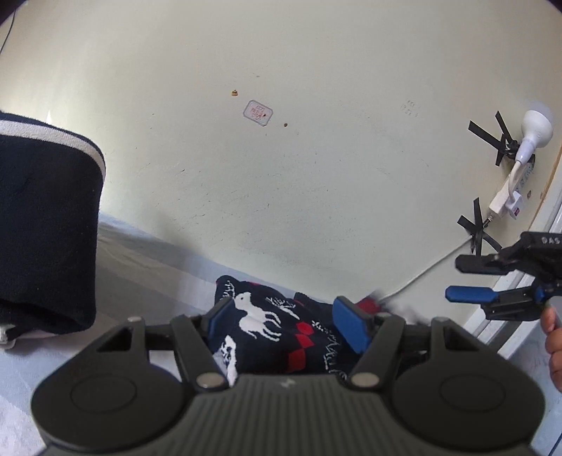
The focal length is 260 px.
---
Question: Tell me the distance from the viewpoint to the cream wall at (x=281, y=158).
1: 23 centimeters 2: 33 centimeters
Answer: 2

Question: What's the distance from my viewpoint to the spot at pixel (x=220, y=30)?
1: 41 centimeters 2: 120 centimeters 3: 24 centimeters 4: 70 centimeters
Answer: 3

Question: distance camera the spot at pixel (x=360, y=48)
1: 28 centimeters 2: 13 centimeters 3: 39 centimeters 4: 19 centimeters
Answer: 1

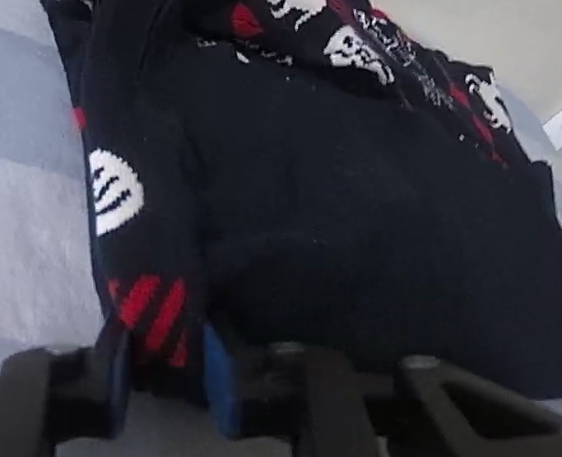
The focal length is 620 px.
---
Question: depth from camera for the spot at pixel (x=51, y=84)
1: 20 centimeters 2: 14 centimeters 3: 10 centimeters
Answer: 1

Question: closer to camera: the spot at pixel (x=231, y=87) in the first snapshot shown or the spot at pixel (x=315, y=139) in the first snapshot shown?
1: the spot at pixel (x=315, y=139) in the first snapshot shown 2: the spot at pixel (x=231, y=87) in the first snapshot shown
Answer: 2

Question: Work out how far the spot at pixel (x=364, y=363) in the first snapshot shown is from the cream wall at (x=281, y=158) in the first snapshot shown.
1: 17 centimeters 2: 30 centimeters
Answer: 2

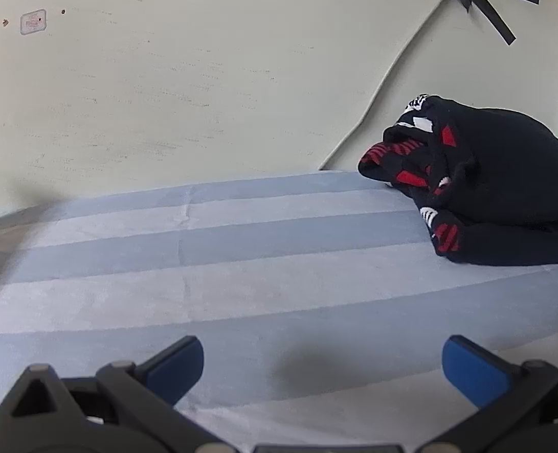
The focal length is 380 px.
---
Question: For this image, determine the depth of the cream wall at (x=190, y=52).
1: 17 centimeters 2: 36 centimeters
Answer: 2

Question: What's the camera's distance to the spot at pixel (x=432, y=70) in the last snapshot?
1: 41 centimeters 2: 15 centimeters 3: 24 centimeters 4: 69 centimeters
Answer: 1

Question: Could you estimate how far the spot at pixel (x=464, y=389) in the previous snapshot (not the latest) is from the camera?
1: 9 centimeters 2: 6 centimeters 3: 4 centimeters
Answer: 1

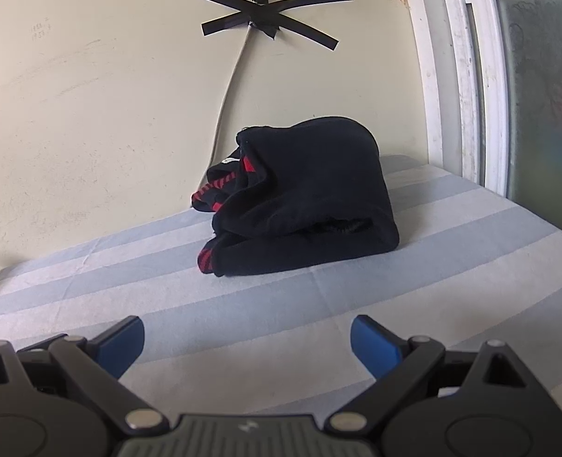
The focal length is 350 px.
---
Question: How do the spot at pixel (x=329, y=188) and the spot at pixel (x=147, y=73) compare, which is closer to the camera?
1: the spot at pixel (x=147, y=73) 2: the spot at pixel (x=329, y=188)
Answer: 2

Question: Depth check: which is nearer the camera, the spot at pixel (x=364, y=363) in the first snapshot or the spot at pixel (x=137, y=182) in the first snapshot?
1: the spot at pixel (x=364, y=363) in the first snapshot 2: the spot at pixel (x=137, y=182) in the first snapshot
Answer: 1

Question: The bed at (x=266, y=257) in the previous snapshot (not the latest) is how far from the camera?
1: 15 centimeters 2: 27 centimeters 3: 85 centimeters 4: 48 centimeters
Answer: 2

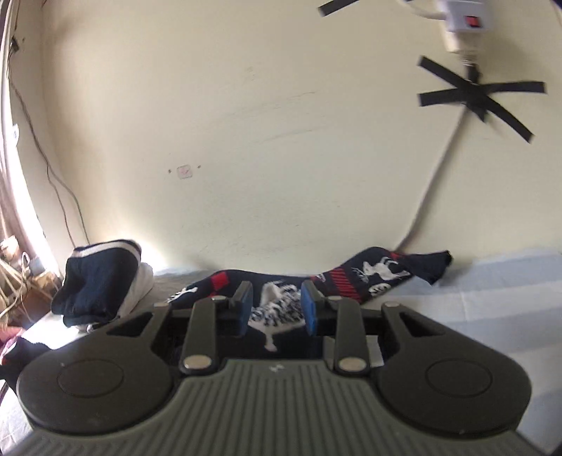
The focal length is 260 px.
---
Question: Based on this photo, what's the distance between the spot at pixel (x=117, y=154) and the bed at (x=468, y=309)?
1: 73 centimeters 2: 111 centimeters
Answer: 1

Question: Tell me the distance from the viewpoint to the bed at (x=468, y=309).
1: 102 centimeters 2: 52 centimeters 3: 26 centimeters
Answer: 3

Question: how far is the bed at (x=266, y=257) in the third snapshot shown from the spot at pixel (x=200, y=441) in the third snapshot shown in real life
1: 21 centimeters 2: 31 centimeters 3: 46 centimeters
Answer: 1

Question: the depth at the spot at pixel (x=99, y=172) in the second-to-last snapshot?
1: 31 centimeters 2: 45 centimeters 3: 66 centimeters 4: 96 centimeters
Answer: 2

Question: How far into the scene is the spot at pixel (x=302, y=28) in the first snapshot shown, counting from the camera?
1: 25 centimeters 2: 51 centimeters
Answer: 1

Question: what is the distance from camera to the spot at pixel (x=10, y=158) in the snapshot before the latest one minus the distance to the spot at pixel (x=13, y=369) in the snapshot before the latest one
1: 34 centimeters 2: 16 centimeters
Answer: 1

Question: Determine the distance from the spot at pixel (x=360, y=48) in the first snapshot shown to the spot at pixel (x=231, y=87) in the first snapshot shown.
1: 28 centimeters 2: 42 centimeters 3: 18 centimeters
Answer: 3

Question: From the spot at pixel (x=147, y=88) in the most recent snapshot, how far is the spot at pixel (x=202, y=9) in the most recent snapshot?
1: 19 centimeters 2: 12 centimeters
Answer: 1

